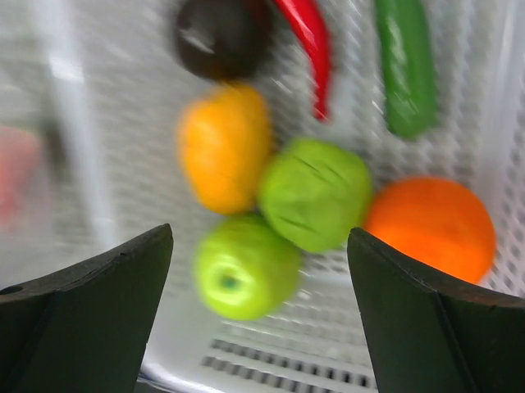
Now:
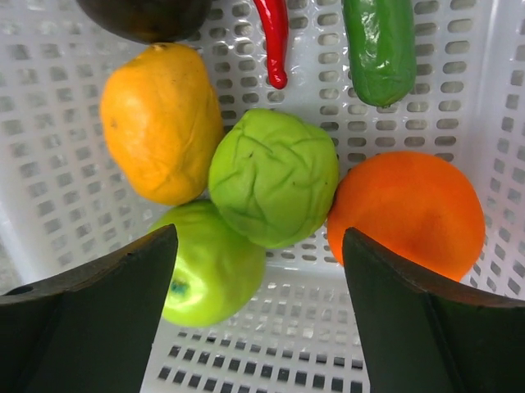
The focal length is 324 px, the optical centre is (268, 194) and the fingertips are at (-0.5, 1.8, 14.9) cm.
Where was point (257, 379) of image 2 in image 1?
[290, 372]
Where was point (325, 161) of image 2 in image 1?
[361, 181]
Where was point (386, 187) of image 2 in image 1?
[410, 205]
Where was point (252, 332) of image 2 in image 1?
[286, 331]
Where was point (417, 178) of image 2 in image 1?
[437, 198]
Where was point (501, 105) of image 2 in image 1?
[509, 141]
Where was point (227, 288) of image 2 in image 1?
[271, 287]
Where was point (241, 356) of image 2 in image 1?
[277, 352]
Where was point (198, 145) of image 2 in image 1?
[253, 165]
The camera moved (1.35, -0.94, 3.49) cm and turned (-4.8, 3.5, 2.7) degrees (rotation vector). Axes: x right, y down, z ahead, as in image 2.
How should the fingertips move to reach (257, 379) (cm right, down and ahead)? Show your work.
Match in image 1: (290, 372)
Lens distortion: small
Corrected for the turn = (290, 372) rotated by (4.8, -3.5, -2.7) degrees = (277, 337)
Parallax in y = 337 - 379 = -42 px
Pixels from centre = 337 - 194 = 143 px
Depth = (focal length * move down - pixels from centre * move ahead) / parallax = (324 * (-0.94) - 143 * 3.49) / (-42) = (-304.56 - 499.07) / (-42) = -803.63 / (-42) = 19.1 cm
Right of the camera = (x - centre x) * depth / focal length = (257 - 268) * 19.1 / 324 = -0.6 cm
Down from the camera = (y - centre y) * depth / focal length = (379 - 194) * 19.1 / 324 = 10.9 cm
Offset = (right, down, depth) - fingertips = (-0.6, 10.9, 19.1) - (-0.5, 1.8, 14.9) = (-0.1, 9.1, 4.2) cm
Between the fingers? no
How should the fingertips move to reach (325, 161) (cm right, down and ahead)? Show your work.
Match in image 1: (361, 181)
Lens distortion: small, but the point shifts too little to triangulate reliably
Depth by eye ~ 14.9 cm
Right of the camera = (x - centre x) * depth / focal length = (325 - 268) * 14.9 / 324 = 2.6 cm
Down from the camera = (y - centre y) * depth / focal length = (161 - 194) * 14.9 / 324 = -1.5 cm
Offset = (right, down, depth) - fingertips = (2.6, -1.5, 14.9) - (-0.5, 1.8, 14.9) = (3.1, -3.3, 0.0) cm
Between the fingers? no
